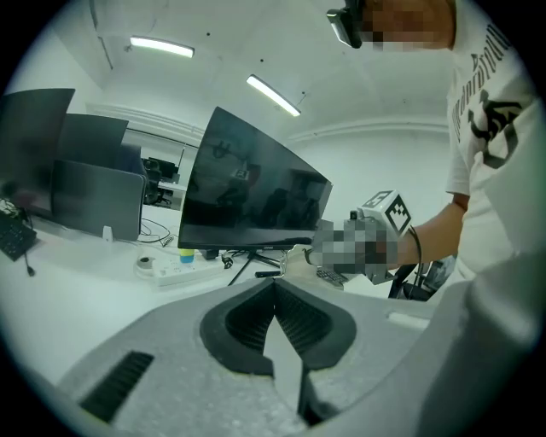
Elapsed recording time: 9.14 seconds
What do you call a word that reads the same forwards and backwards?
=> A palindrome.
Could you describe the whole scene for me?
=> This is a bright room with white walls, where several dark screens stand on a white desk among cables and small items. On the right, someone in a white T-shirt with a dark print reaches toward the desk, near a white cube bearing a black square pattern. The gripper's dark ridged jaws sit in the foreground, and the corners of the view are black.
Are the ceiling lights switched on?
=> Yes, they're on.
Now find how far the dark monitor at pixel (256, 197) is from the point at (372, 270). Report lengths in cm.
=> 34.2 cm
Is it the point at (198, 140) or the point at pixel (175, 271) that's closer to the camera?
=> the point at pixel (175, 271)
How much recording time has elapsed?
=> The elapsed recording time is 9.14 seconds.
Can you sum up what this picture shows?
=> A person in a white T-shirt stands beside a white desk with dark computer monitors, seen through a wide-angle camera above a gripper.
